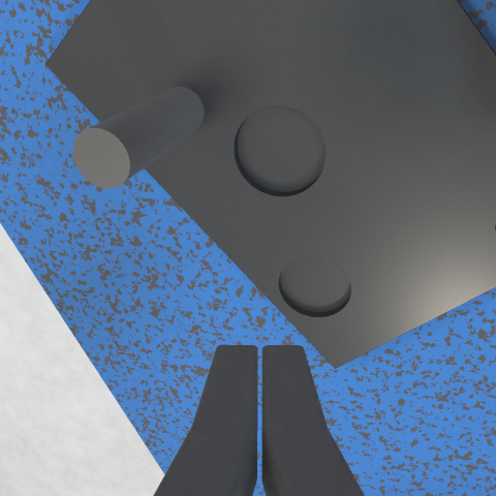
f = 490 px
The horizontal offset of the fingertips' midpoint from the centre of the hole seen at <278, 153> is 1.0 inches.
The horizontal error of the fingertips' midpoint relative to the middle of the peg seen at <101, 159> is 2.6 inches.
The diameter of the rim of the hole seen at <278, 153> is 1.5 inches.
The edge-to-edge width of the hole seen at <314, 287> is 1.4 inches.
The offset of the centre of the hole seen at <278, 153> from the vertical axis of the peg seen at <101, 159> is 1.7 inches.
